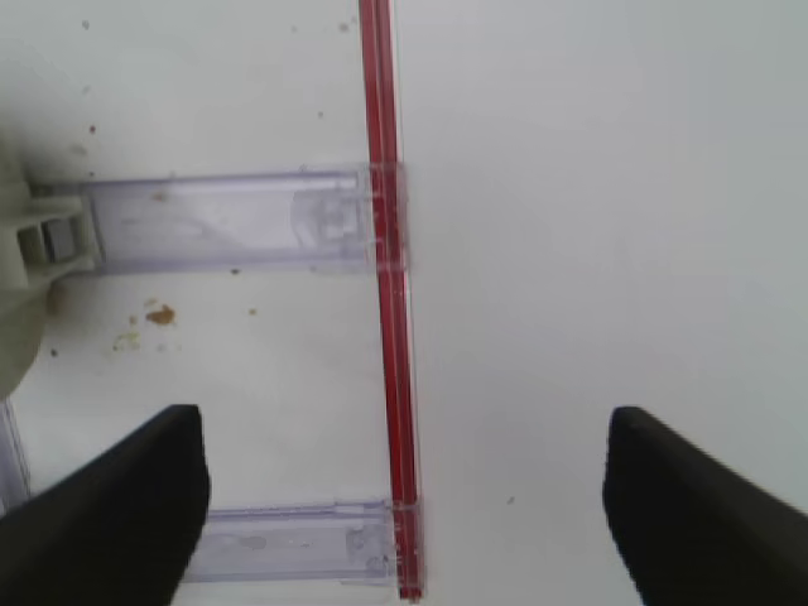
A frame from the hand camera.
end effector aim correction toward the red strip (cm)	left 0.9 and up 7.4
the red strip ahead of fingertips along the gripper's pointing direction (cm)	12.7
